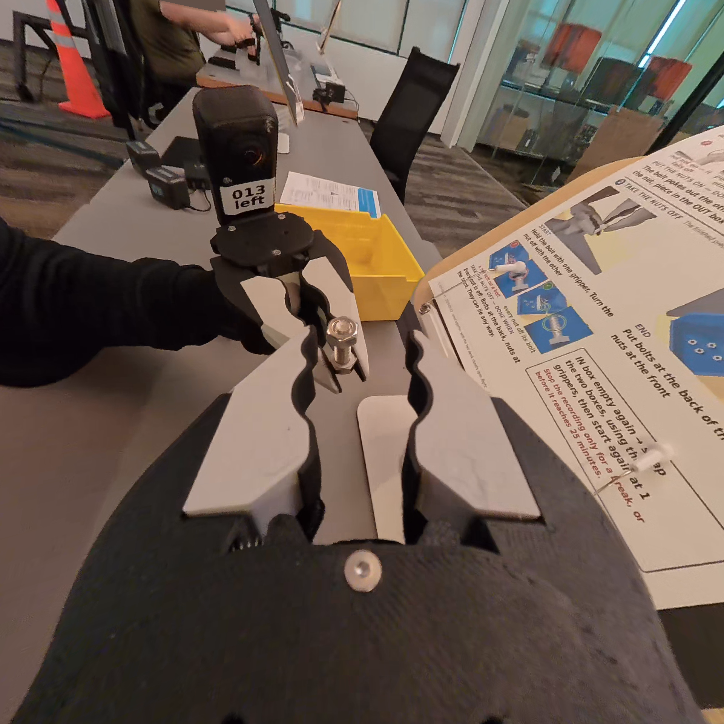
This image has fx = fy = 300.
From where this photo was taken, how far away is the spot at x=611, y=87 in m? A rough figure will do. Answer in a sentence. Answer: The camera is 3.90m from the spot at x=611, y=87.
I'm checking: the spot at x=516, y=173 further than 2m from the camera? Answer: yep
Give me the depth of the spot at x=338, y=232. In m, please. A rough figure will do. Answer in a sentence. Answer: The spot at x=338, y=232 sits about 0.60m away.
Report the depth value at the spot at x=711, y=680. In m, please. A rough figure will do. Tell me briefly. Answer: 0.12m from the camera.
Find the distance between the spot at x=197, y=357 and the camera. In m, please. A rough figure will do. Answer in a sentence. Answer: It's roughly 0.42m from the lens.
